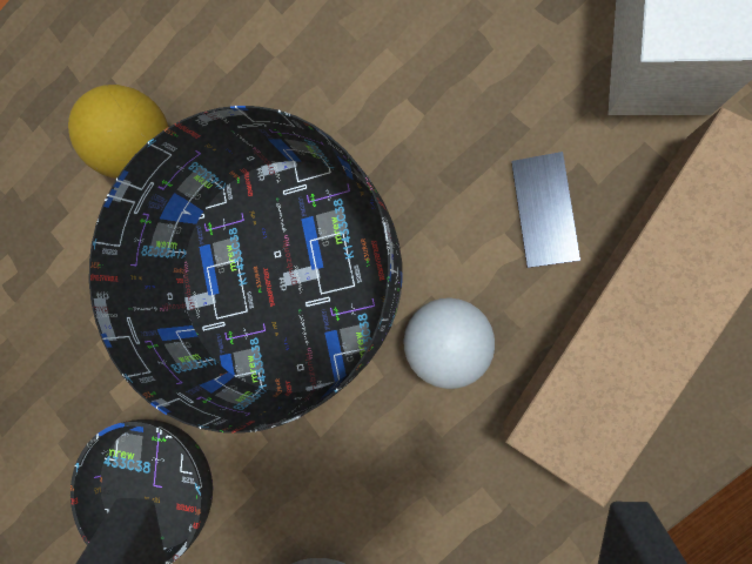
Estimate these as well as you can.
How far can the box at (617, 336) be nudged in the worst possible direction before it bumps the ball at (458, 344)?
2.9 cm
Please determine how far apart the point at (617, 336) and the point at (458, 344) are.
8.6 cm
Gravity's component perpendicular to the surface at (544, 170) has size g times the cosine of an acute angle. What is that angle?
0 deg
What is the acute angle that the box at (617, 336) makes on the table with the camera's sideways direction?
58 deg
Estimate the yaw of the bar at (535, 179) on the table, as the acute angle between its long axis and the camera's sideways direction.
83 deg
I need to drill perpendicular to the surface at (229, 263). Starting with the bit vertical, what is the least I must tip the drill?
0 deg
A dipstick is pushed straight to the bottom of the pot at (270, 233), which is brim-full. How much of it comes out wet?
8.6 cm
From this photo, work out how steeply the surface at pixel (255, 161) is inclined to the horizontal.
79 deg
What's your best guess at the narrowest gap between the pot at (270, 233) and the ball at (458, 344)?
1.0 cm
